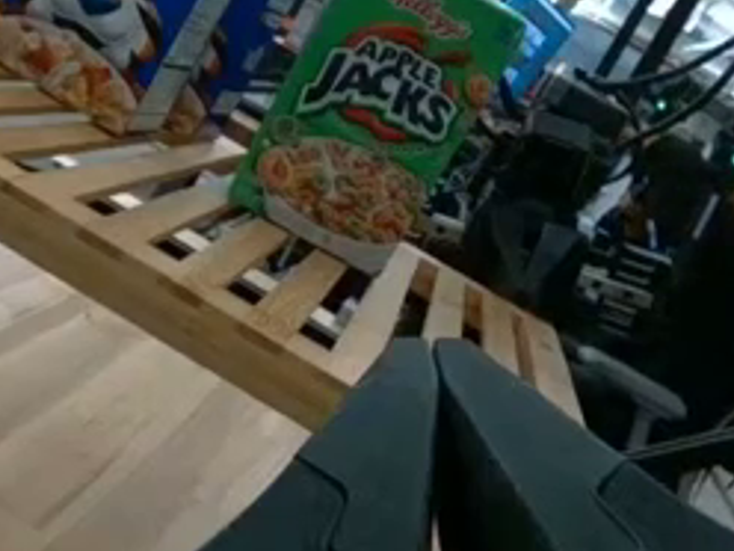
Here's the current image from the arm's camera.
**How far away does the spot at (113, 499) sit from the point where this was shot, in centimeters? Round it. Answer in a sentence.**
The range from the camera to the spot at (113, 499) is 48 centimetres.

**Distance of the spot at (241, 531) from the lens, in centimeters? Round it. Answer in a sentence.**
The distance from the camera to the spot at (241, 531) comes out to 6 centimetres.

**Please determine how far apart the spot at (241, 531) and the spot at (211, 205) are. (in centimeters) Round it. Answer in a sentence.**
The distance separating the spot at (241, 531) and the spot at (211, 205) is roughly 32 centimetres.

